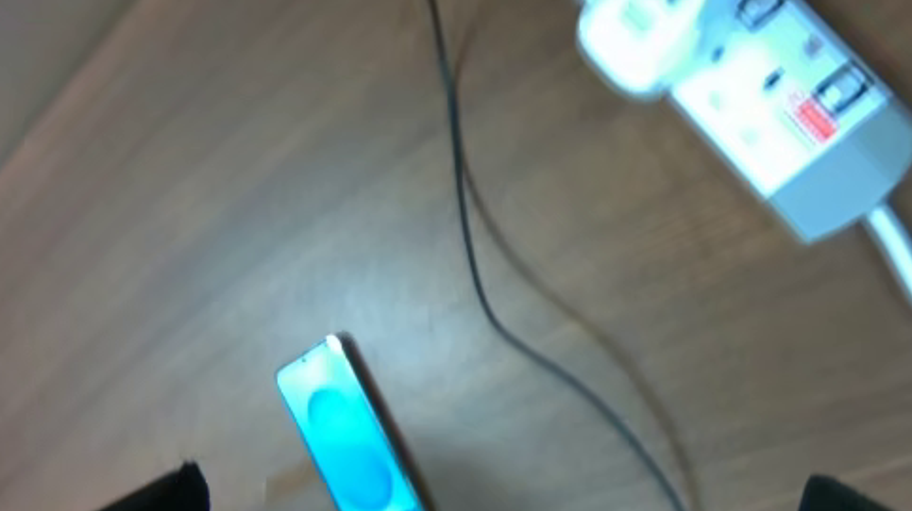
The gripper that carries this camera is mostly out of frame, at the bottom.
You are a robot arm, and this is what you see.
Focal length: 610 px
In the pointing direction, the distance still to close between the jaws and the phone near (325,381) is 28.5 cm.
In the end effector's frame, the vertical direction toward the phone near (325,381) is down.
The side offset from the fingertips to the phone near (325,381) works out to 12.4 cm to the left.
